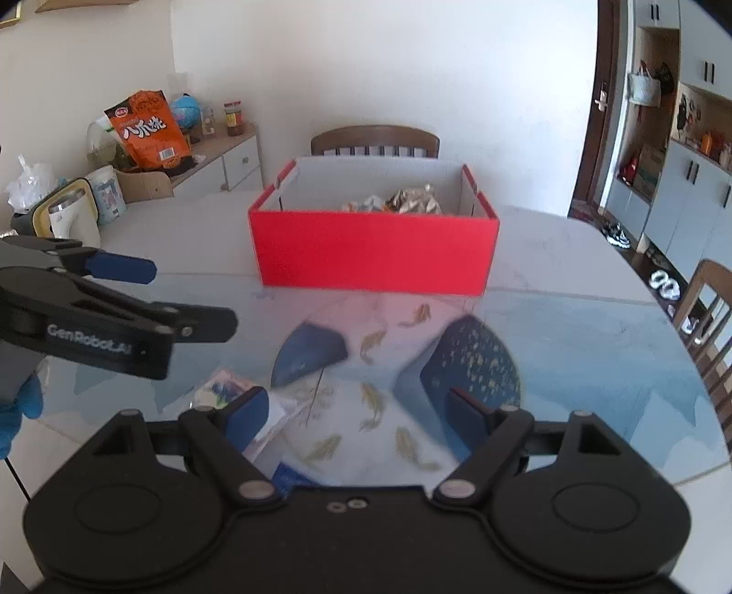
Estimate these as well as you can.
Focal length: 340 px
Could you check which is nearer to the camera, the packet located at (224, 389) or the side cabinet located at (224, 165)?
the packet
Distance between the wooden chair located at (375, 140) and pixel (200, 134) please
71.5 cm
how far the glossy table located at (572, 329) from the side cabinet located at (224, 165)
105.5 cm
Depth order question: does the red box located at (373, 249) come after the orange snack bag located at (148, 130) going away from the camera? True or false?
false
